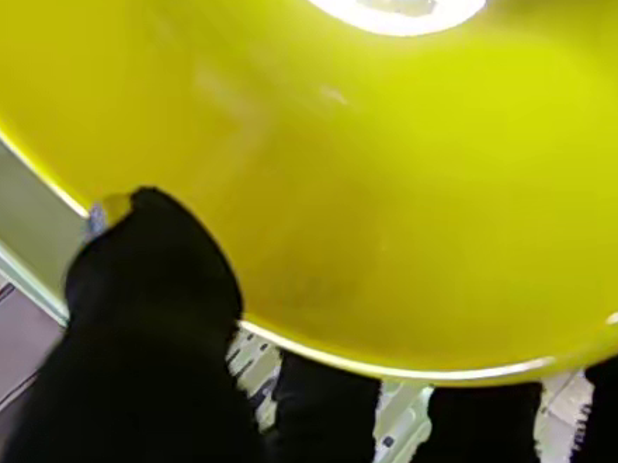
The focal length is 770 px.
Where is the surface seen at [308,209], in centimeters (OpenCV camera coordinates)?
(0.1, -0.4, 15.5)

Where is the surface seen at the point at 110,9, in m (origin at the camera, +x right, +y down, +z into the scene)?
(-0.036, -0.042, 0.162)

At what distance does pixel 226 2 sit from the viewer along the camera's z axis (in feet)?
0.527

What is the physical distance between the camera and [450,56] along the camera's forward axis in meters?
0.141

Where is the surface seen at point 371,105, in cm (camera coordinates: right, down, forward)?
(1.3, -2.4, 15.4)

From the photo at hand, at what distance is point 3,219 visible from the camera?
30.2 centimetres

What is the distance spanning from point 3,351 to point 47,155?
31.64 inches

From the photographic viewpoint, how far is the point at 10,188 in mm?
311

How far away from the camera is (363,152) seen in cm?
15.4

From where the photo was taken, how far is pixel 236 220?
0.158m

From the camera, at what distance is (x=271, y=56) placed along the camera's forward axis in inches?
6.38

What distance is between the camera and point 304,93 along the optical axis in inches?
6.33

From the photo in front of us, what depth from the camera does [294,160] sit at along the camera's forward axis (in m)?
0.160
